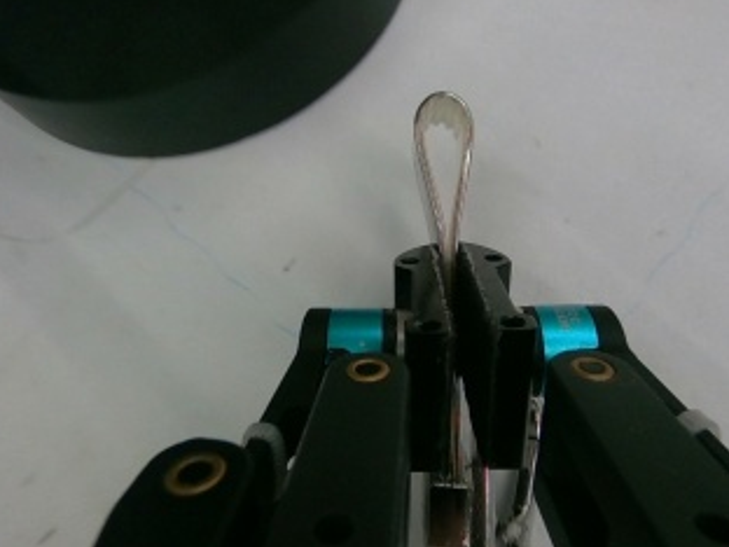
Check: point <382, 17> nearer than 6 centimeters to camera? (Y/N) N
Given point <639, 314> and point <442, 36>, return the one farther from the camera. point <442, 36>
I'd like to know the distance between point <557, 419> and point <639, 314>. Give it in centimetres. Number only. 7.1
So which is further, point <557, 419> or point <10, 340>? point <10, 340>
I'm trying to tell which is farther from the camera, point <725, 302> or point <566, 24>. point <566, 24>
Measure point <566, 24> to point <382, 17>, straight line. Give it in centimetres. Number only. 5.6
